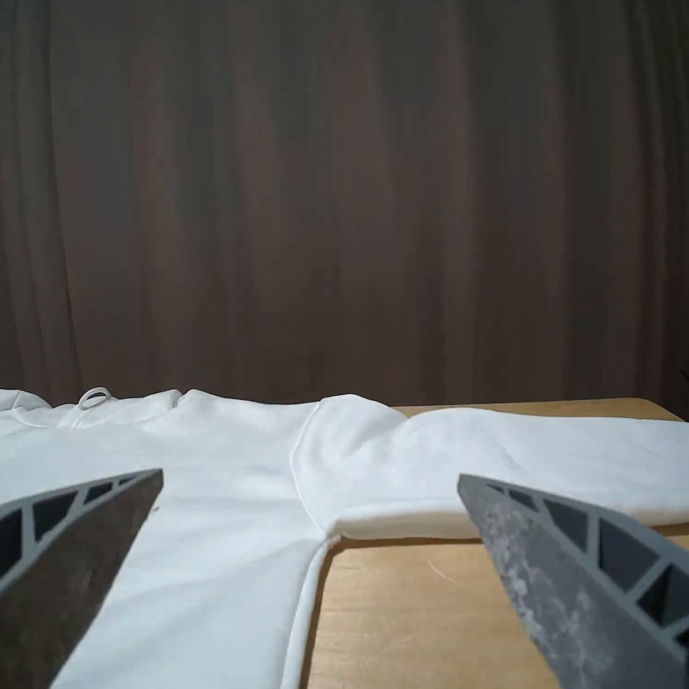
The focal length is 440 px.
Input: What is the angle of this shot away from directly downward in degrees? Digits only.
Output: 78
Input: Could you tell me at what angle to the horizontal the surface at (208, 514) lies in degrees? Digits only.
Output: 3
